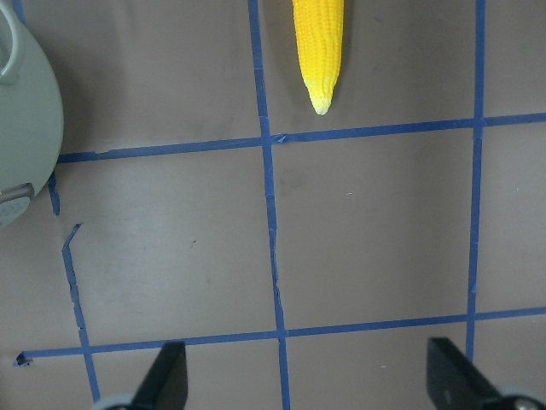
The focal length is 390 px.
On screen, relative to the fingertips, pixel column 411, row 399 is lower.
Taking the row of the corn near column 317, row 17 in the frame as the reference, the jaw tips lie below it.
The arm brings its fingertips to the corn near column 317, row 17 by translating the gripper 2.7 centimetres right, 21.3 centimetres up and 22.8 centimetres forward.
